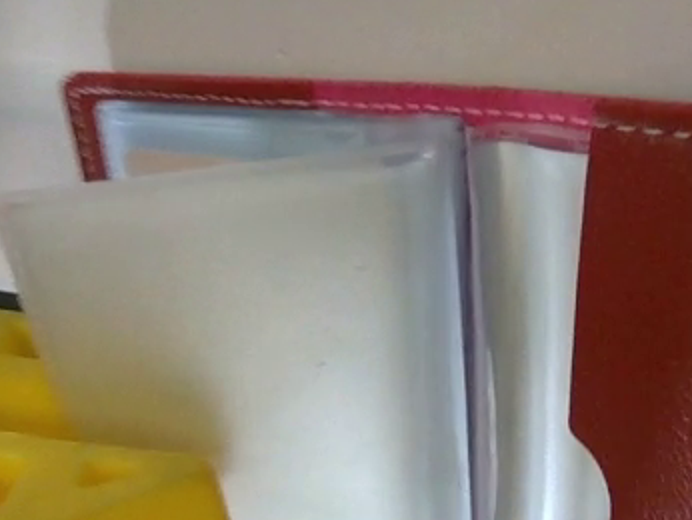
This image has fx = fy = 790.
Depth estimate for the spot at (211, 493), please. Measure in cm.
9
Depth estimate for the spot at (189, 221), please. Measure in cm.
9
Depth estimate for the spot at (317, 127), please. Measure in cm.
12
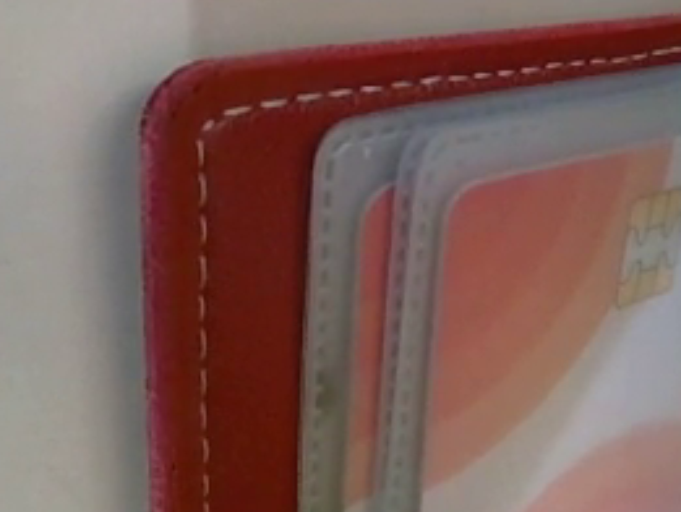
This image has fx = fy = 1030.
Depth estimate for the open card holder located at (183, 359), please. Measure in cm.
7
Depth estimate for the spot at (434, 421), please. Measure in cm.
9
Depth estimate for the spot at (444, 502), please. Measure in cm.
9
